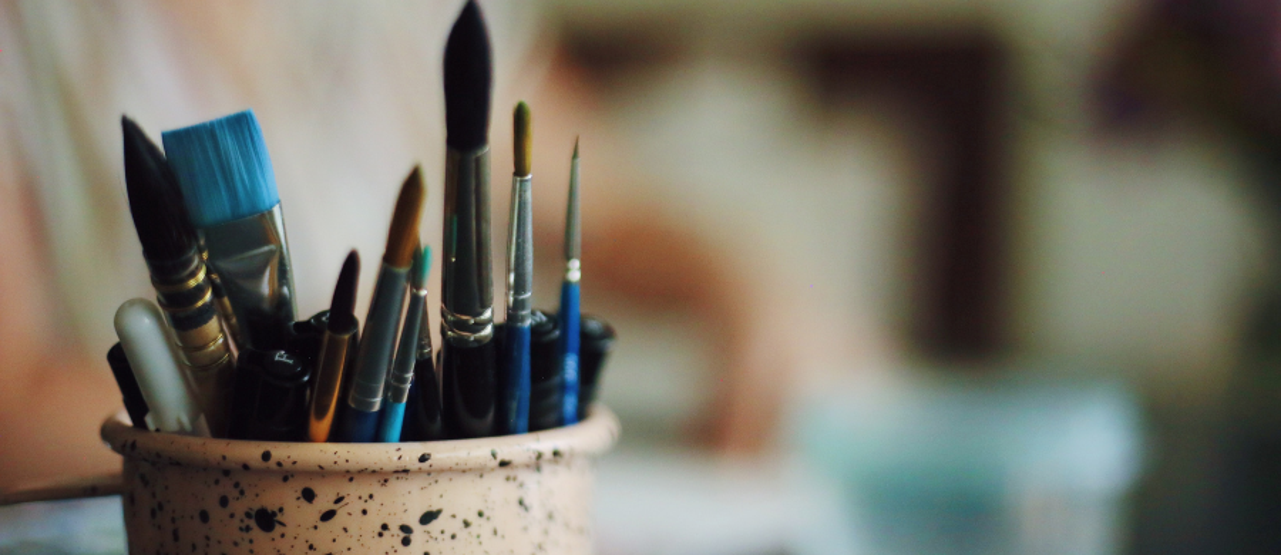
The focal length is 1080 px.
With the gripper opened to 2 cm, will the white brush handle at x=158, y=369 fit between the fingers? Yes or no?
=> yes
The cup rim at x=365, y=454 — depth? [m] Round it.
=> 0.17 m
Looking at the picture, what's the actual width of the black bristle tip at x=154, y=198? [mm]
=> 8 mm
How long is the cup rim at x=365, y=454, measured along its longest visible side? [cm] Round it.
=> 8 cm
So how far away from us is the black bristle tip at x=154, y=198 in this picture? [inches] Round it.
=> 7 in
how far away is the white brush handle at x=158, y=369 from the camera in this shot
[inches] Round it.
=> 7 in
